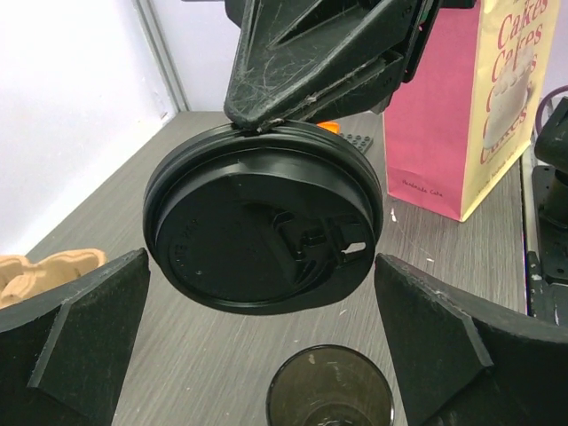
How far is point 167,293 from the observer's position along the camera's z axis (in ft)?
1.615

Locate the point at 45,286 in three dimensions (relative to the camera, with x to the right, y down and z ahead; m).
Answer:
(-0.292, 0.090, 0.453)

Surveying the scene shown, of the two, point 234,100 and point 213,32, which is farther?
point 213,32

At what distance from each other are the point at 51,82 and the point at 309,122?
2.286 ft

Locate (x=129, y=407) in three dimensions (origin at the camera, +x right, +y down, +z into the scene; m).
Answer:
(-0.159, 0.200, 0.383)

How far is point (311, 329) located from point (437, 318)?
33.4 centimetres

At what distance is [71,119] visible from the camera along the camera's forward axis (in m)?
0.694

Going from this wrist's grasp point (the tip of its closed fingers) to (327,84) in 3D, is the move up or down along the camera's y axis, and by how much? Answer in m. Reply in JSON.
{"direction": "up", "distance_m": 0.061}

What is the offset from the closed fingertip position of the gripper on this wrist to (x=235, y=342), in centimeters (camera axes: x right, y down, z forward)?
(-4.5, 12.4, 27.2)

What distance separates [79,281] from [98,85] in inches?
29.62

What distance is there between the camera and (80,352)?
0.092m

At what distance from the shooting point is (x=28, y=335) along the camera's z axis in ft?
0.238

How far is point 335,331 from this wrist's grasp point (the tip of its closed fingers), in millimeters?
289

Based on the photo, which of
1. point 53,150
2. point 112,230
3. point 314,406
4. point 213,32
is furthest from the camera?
point 213,32

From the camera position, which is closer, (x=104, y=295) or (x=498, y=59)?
(x=104, y=295)

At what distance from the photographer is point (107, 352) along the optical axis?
0.109 metres

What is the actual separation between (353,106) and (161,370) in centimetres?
37.1

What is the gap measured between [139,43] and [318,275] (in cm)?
85.5

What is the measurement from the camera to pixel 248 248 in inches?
5.20

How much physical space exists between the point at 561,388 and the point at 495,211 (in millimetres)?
498

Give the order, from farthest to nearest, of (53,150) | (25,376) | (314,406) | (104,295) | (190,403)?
(53,150) → (190,403) → (314,406) → (104,295) → (25,376)

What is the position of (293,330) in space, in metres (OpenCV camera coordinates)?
(0.010, 0.129, 0.420)

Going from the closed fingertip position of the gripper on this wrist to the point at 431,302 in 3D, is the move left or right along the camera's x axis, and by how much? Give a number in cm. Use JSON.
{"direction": "right", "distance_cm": 4.7}

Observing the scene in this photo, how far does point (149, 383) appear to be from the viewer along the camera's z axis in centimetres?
40.0

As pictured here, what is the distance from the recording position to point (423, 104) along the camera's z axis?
1.429 ft

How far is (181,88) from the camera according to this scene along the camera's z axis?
3.027ft

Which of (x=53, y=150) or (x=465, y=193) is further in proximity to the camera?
(x=53, y=150)
